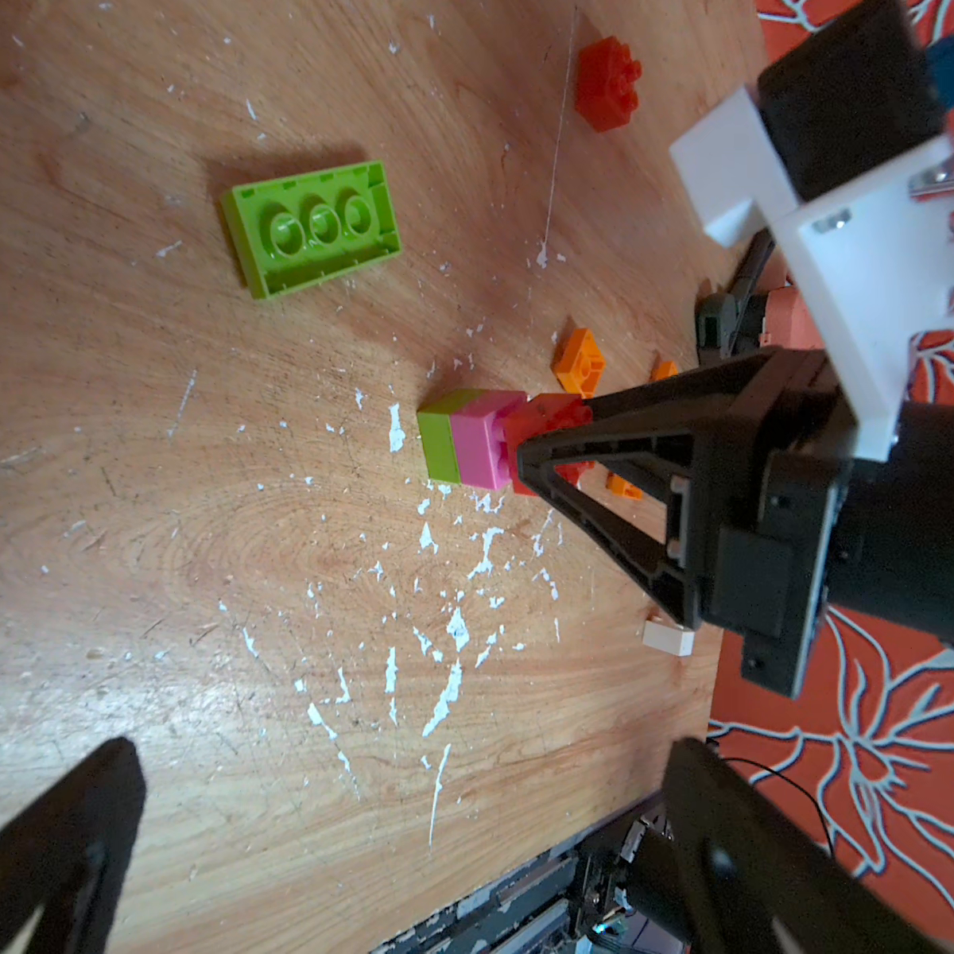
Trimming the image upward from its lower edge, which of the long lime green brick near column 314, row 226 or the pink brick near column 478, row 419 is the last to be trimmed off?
The long lime green brick.
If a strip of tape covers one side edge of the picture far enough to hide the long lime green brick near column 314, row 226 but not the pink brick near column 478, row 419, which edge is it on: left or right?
Left.
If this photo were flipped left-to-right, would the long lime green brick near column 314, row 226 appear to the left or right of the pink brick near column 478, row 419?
Right.
